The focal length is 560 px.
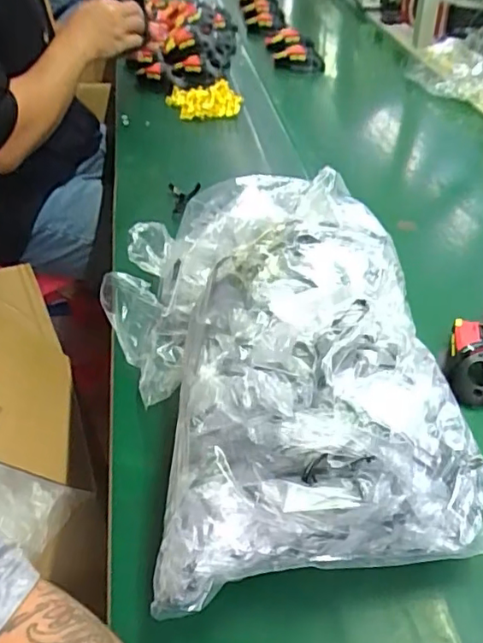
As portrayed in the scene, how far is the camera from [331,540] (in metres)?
0.366

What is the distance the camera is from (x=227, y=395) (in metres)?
0.390

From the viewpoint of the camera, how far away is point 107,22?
0.983 metres

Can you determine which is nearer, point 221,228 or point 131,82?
point 221,228

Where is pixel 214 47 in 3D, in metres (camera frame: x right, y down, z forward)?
(-0.050, -0.551, 1.232)

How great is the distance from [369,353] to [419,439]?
2.99 inches

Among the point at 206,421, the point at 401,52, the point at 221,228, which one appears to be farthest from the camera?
the point at 401,52

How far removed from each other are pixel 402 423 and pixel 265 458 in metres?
0.098

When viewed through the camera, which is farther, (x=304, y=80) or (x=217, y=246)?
(x=304, y=80)

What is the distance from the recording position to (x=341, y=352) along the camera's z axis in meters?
0.413

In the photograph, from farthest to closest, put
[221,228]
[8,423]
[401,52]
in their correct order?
[401,52]
[8,423]
[221,228]

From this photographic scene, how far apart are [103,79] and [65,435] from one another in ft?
2.781

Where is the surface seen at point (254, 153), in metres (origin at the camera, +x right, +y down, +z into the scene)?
(0.027, -0.298, 1.058)

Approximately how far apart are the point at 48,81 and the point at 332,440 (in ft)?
2.745

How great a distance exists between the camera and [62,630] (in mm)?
335

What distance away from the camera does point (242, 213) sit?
23.59 inches

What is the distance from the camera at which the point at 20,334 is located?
1.052 meters

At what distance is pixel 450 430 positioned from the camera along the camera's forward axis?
39.5cm

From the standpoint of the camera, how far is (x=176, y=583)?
360mm

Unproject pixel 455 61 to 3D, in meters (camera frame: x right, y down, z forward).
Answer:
(0.429, -0.511, 1.158)

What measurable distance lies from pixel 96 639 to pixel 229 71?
1139 millimetres

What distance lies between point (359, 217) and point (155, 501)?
297mm

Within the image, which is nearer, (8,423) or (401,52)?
(8,423)
